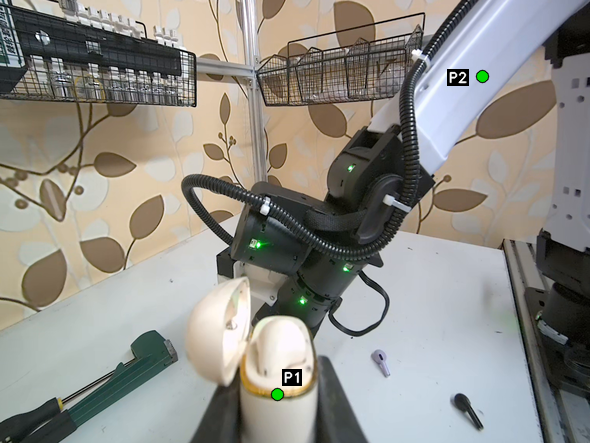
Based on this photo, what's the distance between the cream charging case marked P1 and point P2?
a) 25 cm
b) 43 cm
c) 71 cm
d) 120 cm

a

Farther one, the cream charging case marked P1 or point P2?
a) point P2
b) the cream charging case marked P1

a

